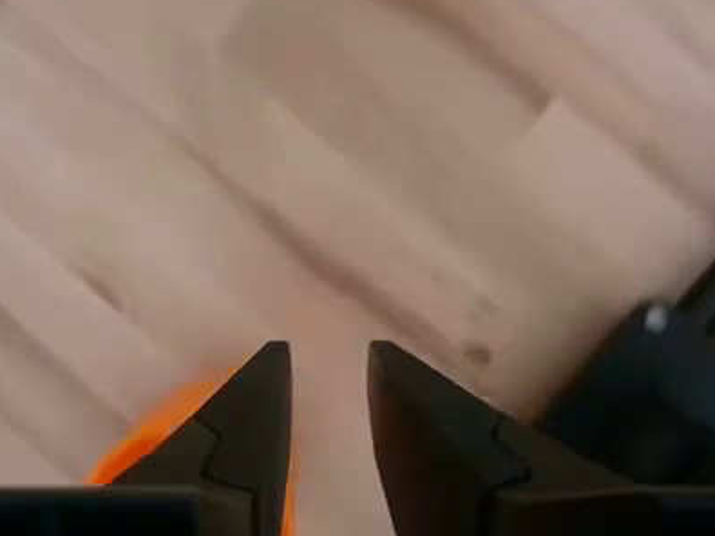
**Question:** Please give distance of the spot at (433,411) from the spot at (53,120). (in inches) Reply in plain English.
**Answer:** Measured in 3D, the distance from the spot at (433,411) to the spot at (53,120) is 11.6 inches.

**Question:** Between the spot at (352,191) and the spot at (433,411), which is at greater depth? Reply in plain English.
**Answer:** Out of the spot at (352,191) and the spot at (433,411), the one further from the camera is the spot at (352,191).

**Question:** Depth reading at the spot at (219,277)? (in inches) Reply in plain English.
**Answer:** The image puts the spot at (219,277) at a depth of 12.2 inches.

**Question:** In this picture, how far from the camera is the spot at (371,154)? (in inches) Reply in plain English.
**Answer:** The camera is separated from the spot at (371,154) by 12.3 inches.

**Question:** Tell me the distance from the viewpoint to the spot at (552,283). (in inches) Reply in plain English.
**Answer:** The camera is separated from the spot at (552,283) by 12.8 inches.

